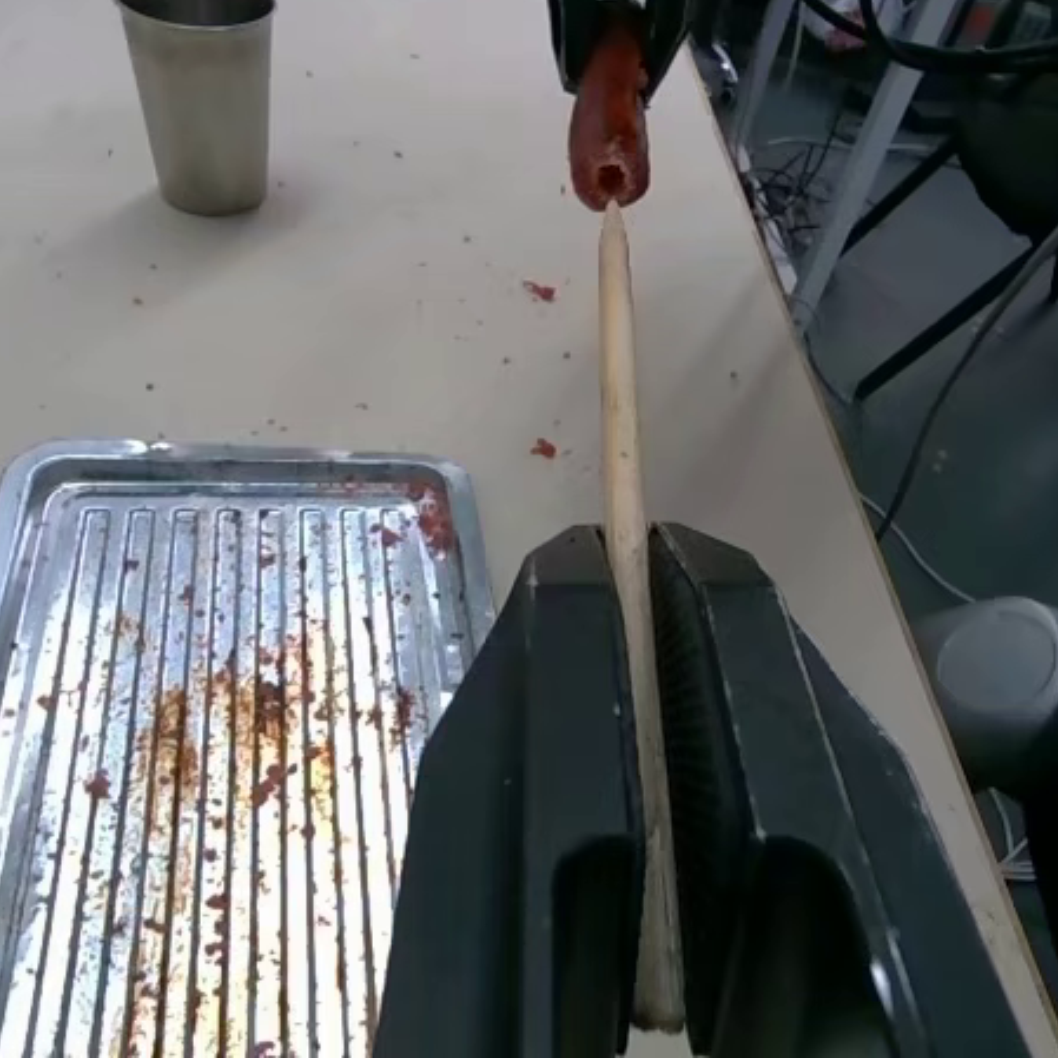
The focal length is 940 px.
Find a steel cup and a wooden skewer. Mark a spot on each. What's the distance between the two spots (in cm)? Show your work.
Steel cup: pixel (201, 86), depth ≈ 36.1 cm
Wooden skewer: pixel (620, 467), depth ≈ 10.3 cm
Difference in the image plane ≈ 21.3 cm
Depth difference = 36.1 − 10.3 = 25.8 cm
Total distance = √(difference in the image plane² + depth difference²) = √(21.3² + 25.8²) = 33.5 cm
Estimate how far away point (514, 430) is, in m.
0.323
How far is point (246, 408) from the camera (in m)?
0.313
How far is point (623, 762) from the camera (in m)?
0.063
